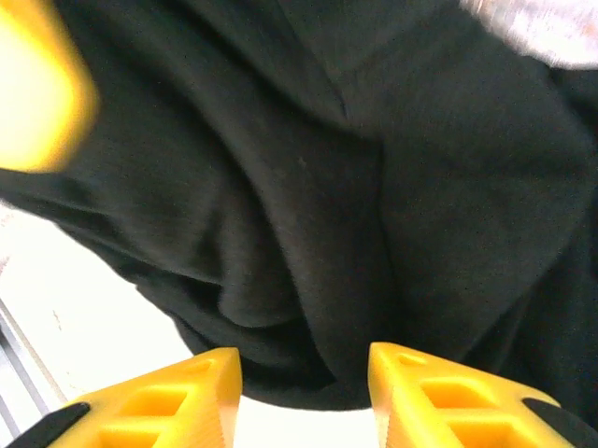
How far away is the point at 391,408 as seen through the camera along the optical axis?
0.07m

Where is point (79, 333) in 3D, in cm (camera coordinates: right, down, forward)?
(-18.9, 9.4, 31.0)

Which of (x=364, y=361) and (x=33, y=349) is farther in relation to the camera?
(x=33, y=349)

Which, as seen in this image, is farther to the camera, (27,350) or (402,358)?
(27,350)

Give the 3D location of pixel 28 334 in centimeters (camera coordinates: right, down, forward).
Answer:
(-24.8, 10.1, 32.9)

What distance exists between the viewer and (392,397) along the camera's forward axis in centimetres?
7.1

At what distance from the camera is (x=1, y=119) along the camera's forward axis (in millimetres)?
47

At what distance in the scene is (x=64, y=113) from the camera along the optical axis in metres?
0.05

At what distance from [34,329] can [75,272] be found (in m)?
0.06

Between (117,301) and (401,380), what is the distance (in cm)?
29.7

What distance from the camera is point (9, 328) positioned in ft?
1.10

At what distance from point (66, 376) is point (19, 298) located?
10.8 cm

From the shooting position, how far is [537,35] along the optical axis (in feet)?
0.87

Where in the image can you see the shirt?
[327,187]

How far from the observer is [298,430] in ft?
0.75

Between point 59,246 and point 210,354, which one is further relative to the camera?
point 59,246

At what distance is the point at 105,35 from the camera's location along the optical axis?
6.0 centimetres

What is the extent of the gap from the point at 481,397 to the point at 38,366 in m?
0.36
